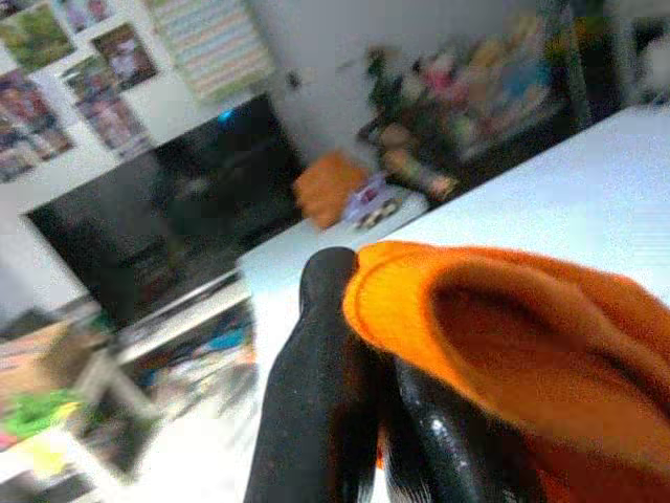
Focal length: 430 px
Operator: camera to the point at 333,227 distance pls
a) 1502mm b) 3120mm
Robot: a
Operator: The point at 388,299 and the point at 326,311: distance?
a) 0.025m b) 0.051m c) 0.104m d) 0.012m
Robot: d
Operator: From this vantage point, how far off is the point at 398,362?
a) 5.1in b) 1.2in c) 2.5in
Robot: c
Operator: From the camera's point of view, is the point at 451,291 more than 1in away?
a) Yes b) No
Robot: a
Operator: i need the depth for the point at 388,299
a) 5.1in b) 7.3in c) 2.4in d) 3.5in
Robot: c
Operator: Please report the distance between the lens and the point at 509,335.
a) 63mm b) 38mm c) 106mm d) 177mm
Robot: a
